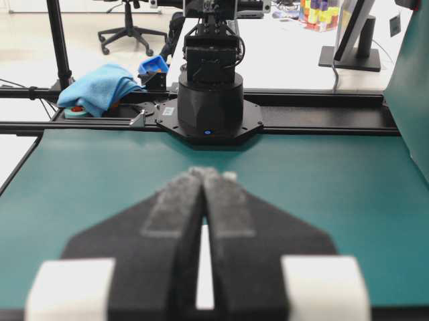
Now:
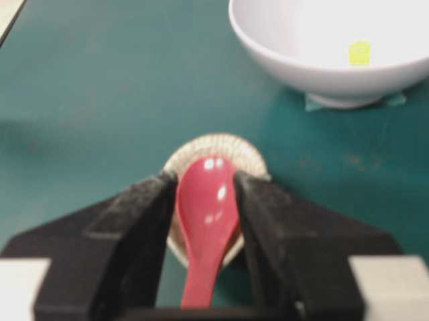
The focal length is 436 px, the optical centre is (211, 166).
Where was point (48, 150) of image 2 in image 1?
out of view
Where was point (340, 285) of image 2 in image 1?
on the gripper
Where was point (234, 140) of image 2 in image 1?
out of view
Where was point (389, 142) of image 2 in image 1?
out of view
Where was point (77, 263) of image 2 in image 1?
on the gripper
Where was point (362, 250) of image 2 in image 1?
on the gripper
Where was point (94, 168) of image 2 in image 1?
out of view
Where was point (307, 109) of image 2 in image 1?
out of view
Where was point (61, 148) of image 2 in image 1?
out of view
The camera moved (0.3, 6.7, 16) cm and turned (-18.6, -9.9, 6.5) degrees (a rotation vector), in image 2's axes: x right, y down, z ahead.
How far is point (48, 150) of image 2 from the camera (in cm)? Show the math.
Same point in image 1: out of view, so can't triangulate
Depth by eye ≈ 32.4 cm
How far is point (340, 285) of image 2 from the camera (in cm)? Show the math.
Same point in image 1: it moves with the camera, so can't triangulate
Depth by eye ≈ 7.5 cm
